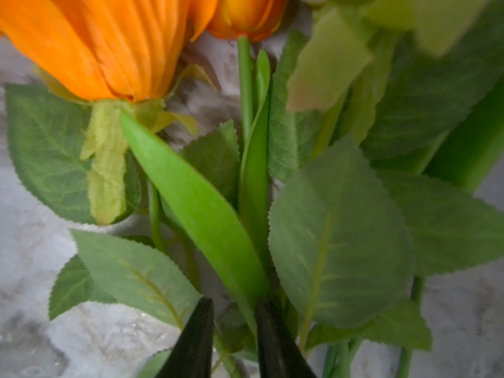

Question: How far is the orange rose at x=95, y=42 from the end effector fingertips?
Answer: About 0.103 metres

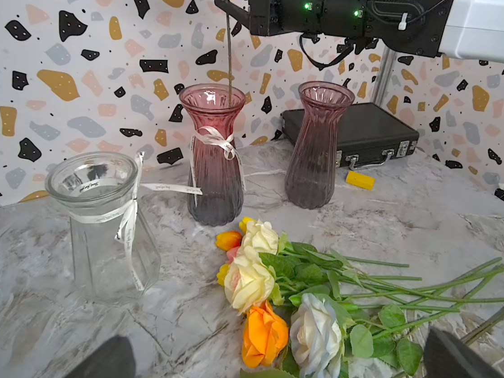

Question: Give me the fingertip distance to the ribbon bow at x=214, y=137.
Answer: About 0.381 metres

